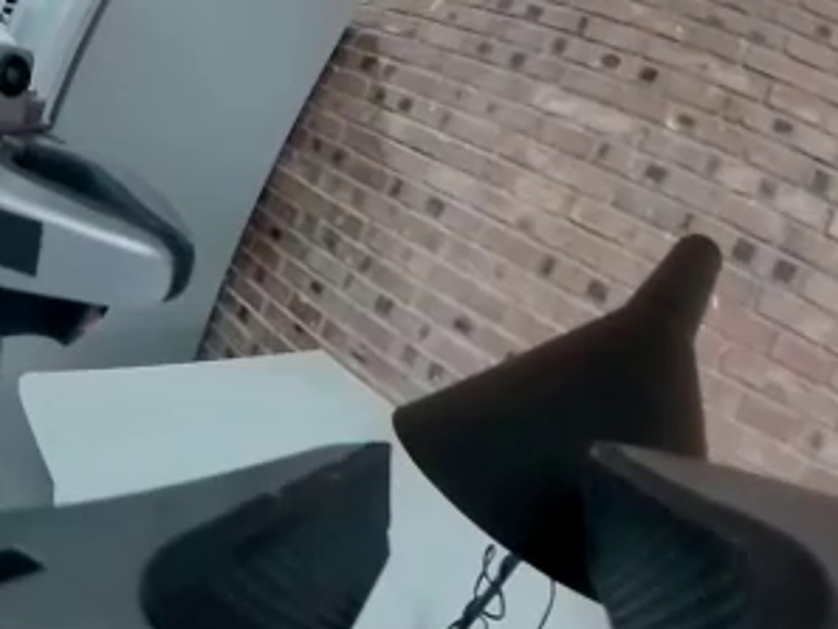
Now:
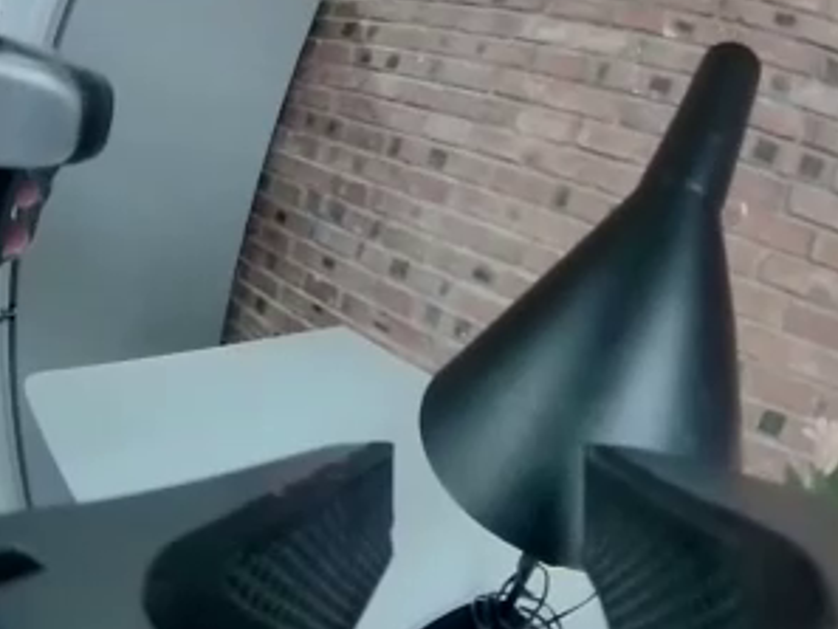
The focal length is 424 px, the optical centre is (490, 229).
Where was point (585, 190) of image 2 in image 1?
[570, 261]
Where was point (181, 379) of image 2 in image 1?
[167, 393]
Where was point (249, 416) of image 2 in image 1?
[229, 437]
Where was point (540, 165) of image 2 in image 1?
[531, 231]
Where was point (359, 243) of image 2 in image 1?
[348, 274]
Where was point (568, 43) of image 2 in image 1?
[575, 118]
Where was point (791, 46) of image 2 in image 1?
[784, 153]
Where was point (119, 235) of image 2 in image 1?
hidden
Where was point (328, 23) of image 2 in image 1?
[348, 53]
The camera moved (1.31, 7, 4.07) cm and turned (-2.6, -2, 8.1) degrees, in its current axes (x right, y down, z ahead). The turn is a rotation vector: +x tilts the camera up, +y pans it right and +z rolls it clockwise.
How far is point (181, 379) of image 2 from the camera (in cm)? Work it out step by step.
In image 1: (167, 393)
Lens distortion: too large to triangulate
Depth ≈ 49.3 cm
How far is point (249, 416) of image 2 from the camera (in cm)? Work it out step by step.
In image 1: (229, 437)
Lens distortion: too large to triangulate
Depth ≈ 49.5 cm
